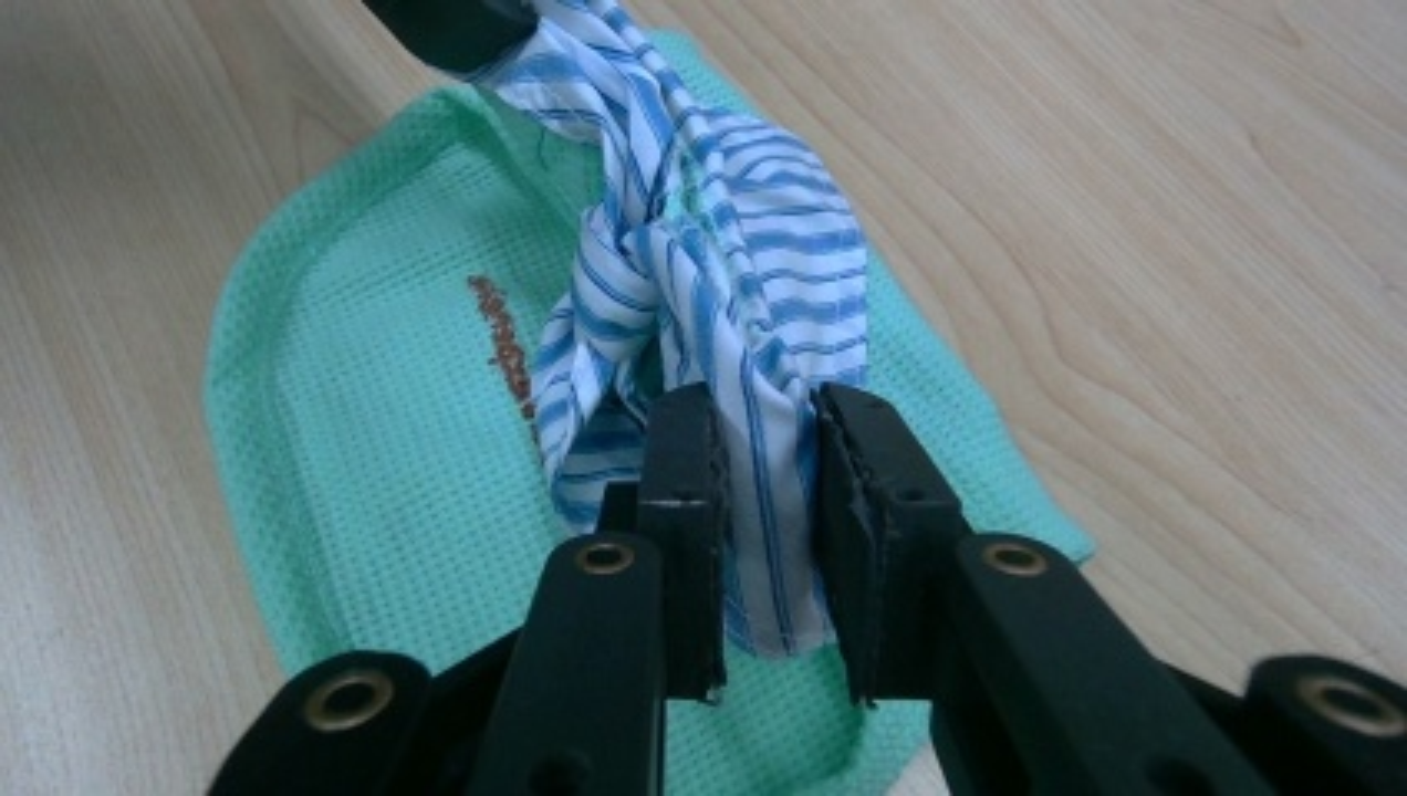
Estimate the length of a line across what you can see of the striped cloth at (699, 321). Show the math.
Real span: about 5.4 cm
Opposite edges: (539, 352), (865, 290)
Apparent span = sqrt((865 - 539)^2 + (352 - 290)^2) = 332 px
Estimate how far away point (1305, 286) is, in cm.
19.5
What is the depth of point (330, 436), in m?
0.159
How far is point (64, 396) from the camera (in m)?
0.160
